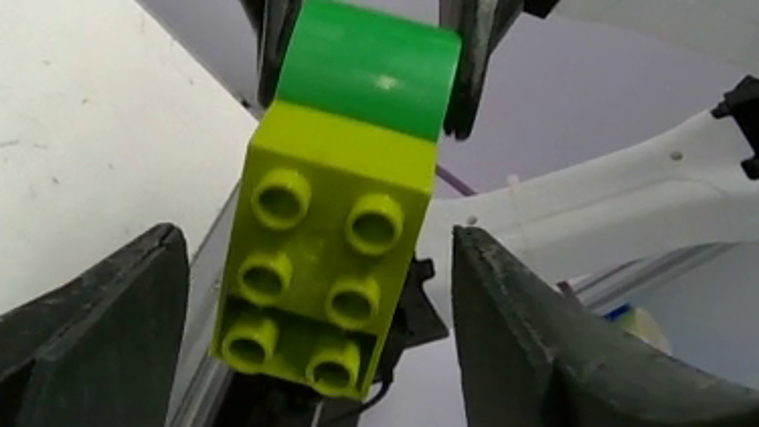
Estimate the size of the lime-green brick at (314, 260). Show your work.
Actual size ≈ 4.8 cm
Edges: (283, 376), (353, 120)
Size in pixels = √((353 − 283)² + (376 − 120)²) = 265 px
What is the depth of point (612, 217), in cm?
44.0
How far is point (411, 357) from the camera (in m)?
0.697
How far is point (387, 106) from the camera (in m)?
0.143
